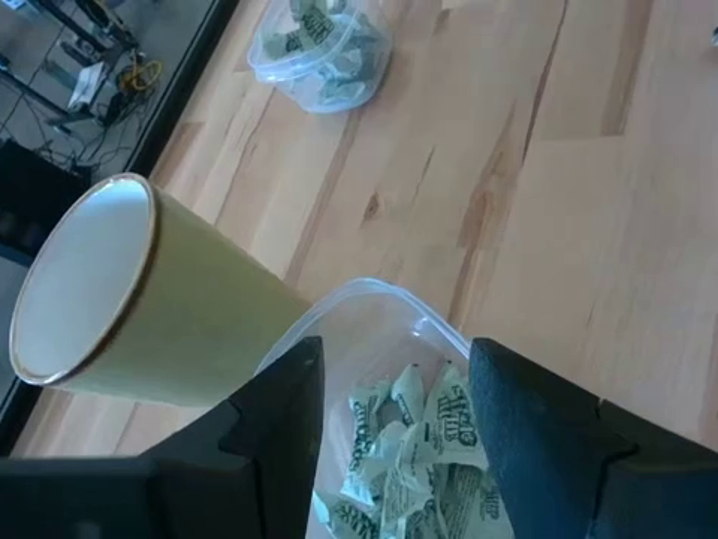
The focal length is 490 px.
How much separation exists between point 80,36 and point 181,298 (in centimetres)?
366.2

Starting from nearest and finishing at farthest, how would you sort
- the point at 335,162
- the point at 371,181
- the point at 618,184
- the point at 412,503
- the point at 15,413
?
the point at 412,503 < the point at 618,184 < the point at 371,181 < the point at 335,162 < the point at 15,413

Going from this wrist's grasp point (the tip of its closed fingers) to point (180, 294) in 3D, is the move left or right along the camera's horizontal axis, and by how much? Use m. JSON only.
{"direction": "left", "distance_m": 0.079}

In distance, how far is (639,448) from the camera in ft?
0.20

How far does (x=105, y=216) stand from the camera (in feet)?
0.71

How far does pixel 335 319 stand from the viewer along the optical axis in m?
0.27

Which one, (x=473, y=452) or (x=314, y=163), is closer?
(x=473, y=452)

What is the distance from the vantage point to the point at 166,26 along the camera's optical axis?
3.03 meters

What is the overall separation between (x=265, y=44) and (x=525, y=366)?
11.77 inches

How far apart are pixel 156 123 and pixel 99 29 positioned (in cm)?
334.0

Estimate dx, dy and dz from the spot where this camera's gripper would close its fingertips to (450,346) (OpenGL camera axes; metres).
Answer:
(0.033, -0.015, -0.114)

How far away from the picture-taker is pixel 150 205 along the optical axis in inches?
7.42

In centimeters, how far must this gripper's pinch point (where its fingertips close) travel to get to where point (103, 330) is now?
11.5

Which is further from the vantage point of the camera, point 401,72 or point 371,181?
point 401,72

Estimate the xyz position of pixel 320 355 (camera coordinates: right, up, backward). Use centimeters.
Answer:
(-0.8, -1.8, -9.9)

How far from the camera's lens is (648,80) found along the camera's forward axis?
0.744 feet

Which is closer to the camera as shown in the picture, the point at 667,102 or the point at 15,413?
the point at 667,102

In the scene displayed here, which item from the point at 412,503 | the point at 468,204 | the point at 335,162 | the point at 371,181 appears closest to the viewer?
the point at 412,503

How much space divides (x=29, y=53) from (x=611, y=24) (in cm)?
413.1

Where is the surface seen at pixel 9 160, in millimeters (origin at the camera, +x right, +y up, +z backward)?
(-1599, 496, -2184)

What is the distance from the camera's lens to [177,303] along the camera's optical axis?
0.617ft

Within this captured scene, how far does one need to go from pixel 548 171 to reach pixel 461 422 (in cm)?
12.8

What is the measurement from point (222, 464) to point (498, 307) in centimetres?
18.3

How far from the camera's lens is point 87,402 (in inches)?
14.33

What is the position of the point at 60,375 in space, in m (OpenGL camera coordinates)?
(-0.108, -0.038, -0.173)

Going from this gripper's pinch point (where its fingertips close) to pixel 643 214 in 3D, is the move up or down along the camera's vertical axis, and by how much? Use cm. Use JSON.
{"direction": "up", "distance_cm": 4.3}

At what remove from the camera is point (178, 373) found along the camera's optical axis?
20.2 centimetres
